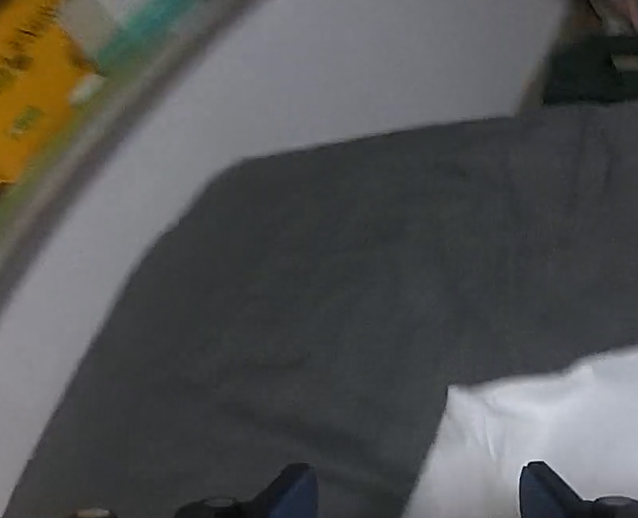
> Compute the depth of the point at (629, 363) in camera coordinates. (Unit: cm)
About 21.7 centimetres.
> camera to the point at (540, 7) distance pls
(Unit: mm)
About 1142 millimetres.
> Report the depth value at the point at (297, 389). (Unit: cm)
About 34.6 centimetres.
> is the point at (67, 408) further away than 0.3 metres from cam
Yes.
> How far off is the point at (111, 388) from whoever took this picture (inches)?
About 19.7 inches.
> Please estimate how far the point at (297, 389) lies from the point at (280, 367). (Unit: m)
About 0.028 metres.
